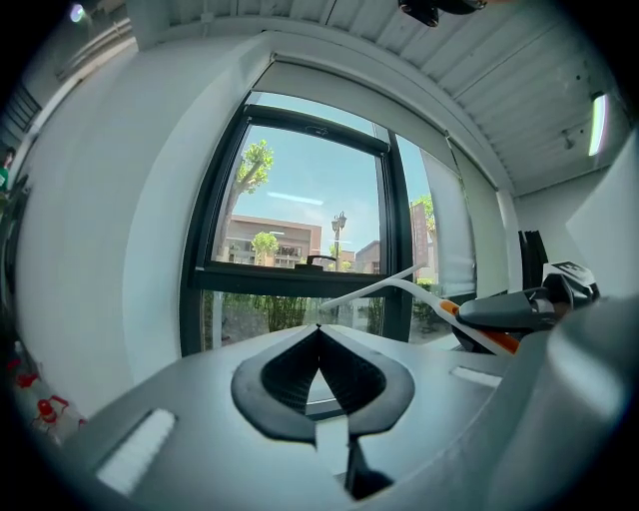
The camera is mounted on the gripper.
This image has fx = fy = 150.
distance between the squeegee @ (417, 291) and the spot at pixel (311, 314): 19.5 in
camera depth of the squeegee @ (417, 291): 6.8 in
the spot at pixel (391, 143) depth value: 29.5 in
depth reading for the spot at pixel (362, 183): 29.2 in
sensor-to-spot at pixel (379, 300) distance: 27.3 in
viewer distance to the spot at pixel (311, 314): 23.4 in
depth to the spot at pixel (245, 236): 21.4 in
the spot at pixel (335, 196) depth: 26.8 in
